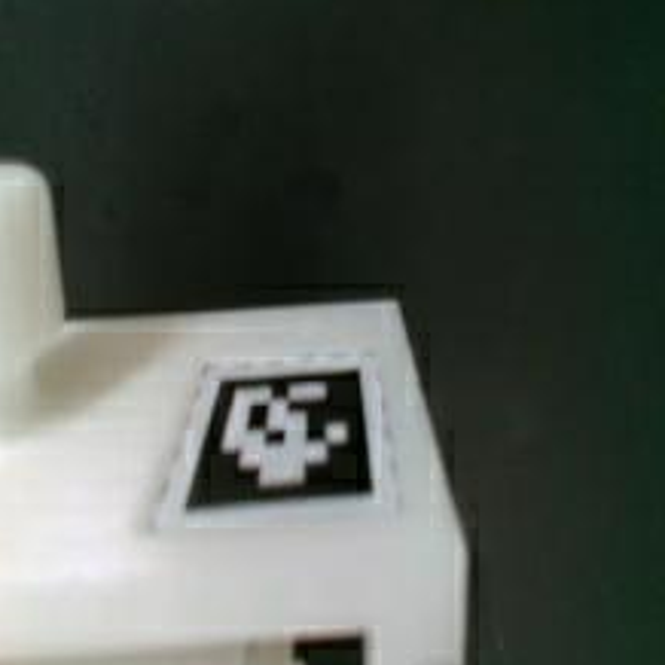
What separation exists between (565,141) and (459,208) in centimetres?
3.0

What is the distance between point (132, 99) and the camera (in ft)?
0.413

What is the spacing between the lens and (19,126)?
12.6cm

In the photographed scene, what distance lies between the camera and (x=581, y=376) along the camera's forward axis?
0.471ft

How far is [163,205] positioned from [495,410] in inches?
3.99

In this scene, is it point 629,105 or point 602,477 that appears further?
point 602,477

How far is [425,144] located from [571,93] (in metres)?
0.039

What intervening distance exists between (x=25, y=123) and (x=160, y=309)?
0.042m

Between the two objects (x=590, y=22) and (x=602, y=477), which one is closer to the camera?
(x=590, y=22)

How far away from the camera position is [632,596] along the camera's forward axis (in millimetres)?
159

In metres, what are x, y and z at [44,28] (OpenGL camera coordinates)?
(-0.073, 0.043, -0.122)

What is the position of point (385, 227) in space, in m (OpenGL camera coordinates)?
(0.015, 0.017, -0.134)

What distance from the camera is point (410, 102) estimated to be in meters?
0.128

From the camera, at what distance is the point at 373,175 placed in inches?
5.16

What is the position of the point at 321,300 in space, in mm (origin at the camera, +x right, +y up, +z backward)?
(-3, 5, -138)

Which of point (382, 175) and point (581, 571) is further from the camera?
point (581, 571)

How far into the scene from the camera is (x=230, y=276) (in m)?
0.135

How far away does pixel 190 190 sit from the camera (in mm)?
131

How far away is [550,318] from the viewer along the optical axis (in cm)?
14.0

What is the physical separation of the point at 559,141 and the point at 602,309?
32 mm

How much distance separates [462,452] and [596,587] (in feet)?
0.178
